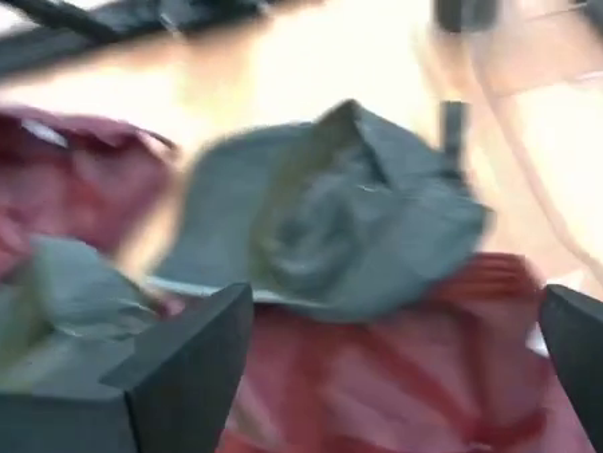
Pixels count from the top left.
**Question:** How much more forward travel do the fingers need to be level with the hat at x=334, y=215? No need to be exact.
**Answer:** Close to 24 centimeters.

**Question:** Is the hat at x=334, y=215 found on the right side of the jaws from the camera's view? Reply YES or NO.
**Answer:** NO.

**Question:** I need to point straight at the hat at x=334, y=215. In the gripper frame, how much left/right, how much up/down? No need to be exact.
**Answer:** You'd move 2 centimeters to the left and 5 centimeters down.

